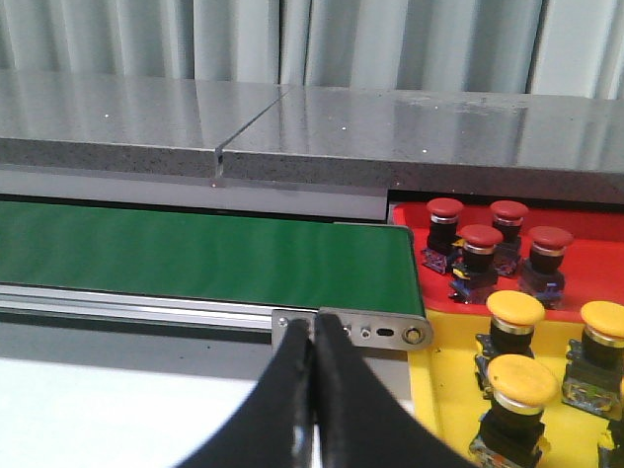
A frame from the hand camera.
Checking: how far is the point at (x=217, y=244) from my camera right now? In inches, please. 17.2 inches
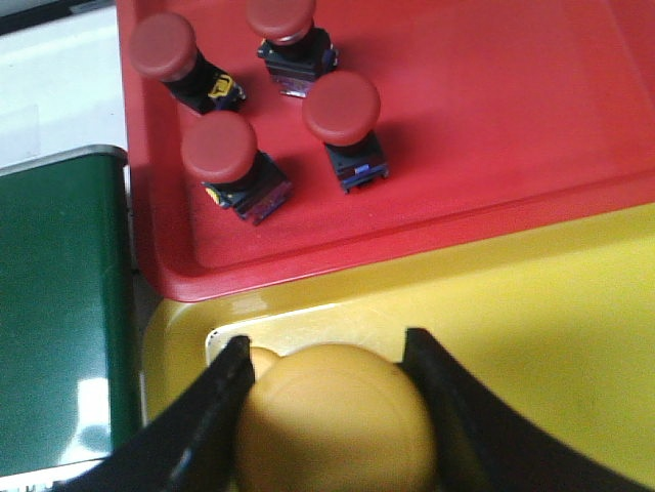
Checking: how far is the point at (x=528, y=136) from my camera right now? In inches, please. 11.9 inches
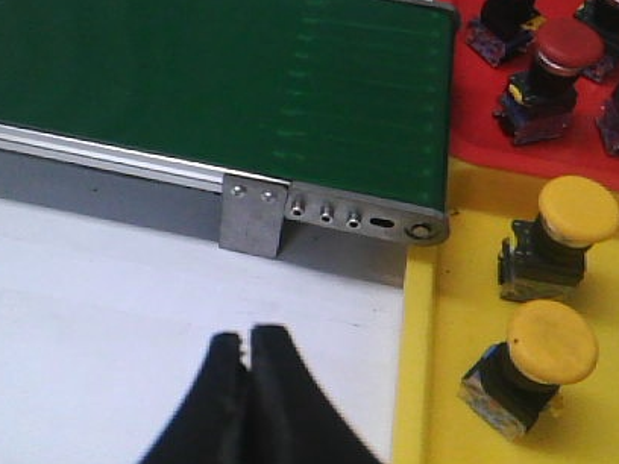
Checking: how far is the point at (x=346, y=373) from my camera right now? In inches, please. 15.6 inches
